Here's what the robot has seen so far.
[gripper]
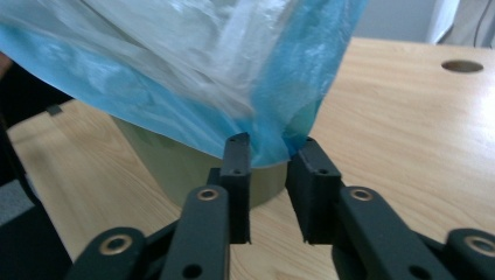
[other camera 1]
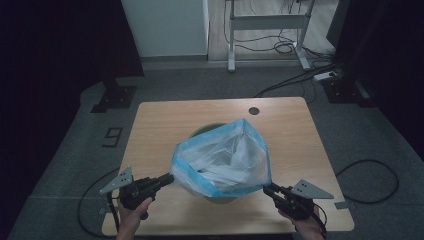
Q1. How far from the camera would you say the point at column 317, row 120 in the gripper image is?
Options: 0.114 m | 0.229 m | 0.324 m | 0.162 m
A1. 0.324 m

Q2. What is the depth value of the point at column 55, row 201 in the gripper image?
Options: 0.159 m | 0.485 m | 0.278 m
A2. 0.278 m

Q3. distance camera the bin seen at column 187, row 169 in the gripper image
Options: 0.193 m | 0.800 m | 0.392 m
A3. 0.193 m

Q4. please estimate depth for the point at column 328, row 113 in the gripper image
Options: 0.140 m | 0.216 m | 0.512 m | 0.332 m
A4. 0.332 m

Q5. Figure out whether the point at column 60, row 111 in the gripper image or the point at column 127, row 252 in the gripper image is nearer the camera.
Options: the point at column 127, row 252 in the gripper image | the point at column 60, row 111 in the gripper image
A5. the point at column 127, row 252 in the gripper image

